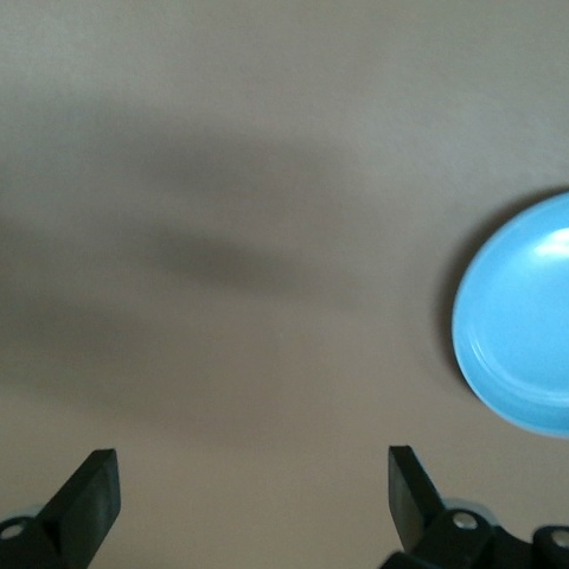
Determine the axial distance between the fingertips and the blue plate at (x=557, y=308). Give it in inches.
Approximately 8 inches

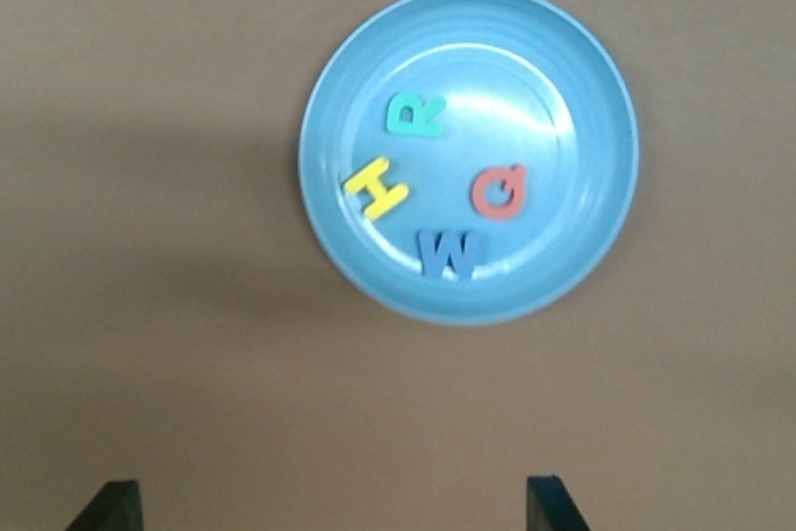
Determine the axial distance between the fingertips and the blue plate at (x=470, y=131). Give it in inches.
Approximately 10 inches

